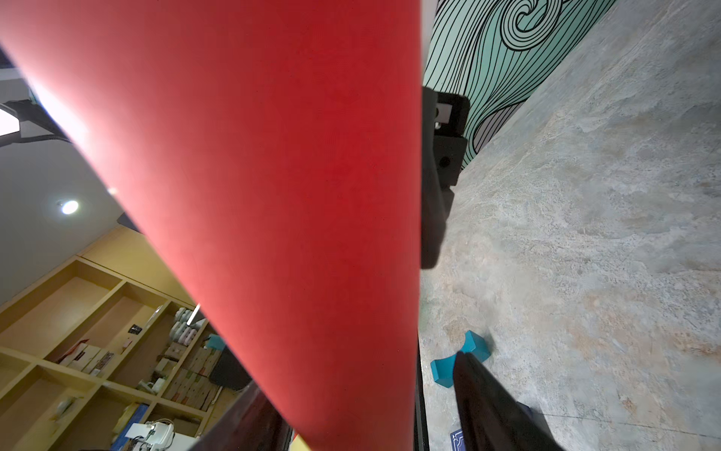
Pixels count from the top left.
Input: How far off are the gripper fingertips from the teal block seen at (441, 365)? Reply in plain English.
Output: Straight-line range from the fingertips to the teal block seen at (441, 365): 29.1 cm.
